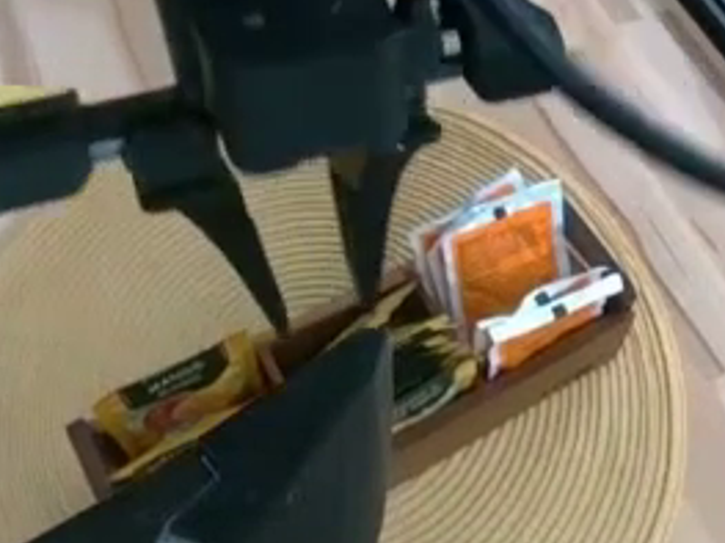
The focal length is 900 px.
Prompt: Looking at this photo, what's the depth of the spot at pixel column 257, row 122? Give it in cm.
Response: 23.1 centimetres.

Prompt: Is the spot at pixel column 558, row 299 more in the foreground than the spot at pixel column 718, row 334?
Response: Yes.

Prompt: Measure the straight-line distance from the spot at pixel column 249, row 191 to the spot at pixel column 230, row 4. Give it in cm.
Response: 27.6 centimetres.

